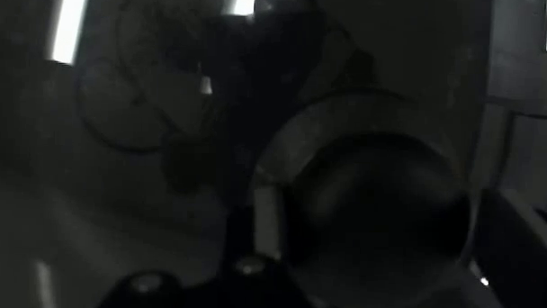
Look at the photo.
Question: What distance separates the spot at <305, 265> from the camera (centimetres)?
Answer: That's 15.5 centimetres.

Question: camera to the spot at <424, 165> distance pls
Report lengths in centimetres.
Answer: I'd say 15.2 centimetres.

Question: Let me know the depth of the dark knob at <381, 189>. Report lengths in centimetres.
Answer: I'd say 15.1 centimetres.

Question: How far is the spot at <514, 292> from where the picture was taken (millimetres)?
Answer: Its depth is about 148 millimetres.

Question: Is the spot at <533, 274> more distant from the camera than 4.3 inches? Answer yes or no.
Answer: Yes.

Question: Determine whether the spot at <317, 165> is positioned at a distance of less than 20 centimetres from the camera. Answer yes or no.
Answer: Yes.

